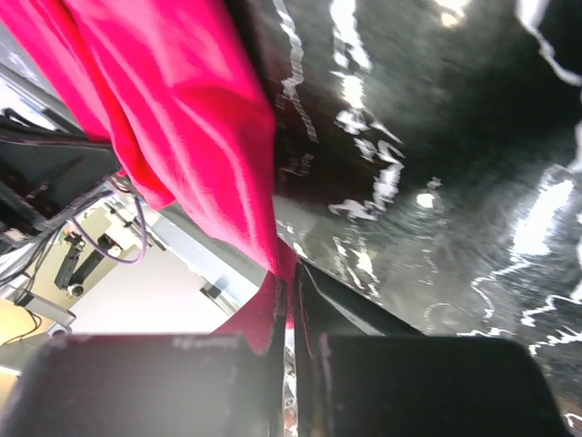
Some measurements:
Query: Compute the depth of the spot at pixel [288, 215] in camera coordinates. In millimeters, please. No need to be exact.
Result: Maybe 179 mm.
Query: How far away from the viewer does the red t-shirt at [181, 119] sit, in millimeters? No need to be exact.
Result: 118 mm, roughly.
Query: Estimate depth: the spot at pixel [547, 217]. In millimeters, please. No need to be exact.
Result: Maybe 76 mm.
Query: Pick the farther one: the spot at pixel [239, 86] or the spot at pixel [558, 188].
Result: The spot at pixel [239, 86] is the more distant one.
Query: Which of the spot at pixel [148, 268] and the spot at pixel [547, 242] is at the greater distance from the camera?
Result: The spot at pixel [148, 268], it's more distant.
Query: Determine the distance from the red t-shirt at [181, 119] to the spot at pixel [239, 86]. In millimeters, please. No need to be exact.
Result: Best guess: 25 mm.
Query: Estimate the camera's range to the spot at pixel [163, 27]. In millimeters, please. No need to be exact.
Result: Estimated at 102 mm.
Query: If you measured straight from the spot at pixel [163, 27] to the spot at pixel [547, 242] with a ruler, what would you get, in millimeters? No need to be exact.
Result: About 116 mm.
